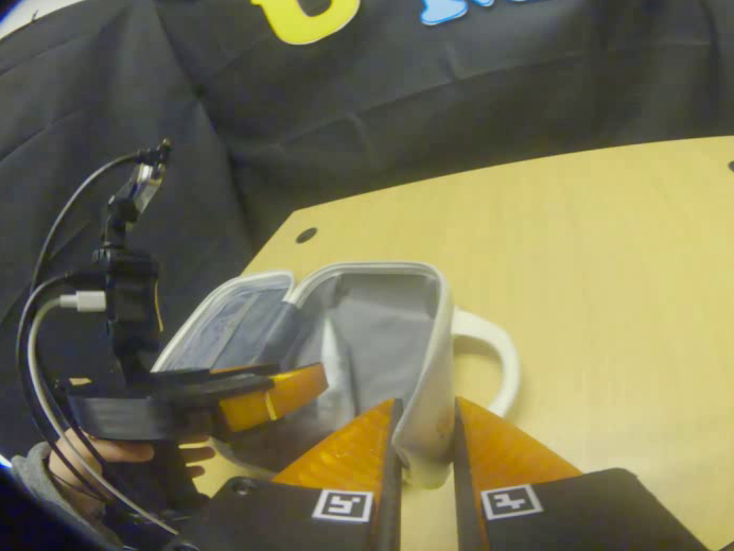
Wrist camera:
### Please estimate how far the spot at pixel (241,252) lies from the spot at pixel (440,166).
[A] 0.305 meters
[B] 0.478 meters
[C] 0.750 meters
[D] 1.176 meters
C

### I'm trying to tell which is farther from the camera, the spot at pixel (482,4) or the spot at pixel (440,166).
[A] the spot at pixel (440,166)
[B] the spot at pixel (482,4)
A

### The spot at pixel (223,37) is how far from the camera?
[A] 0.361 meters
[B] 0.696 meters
B

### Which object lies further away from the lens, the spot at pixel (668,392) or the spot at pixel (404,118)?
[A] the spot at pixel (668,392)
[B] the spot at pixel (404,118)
B

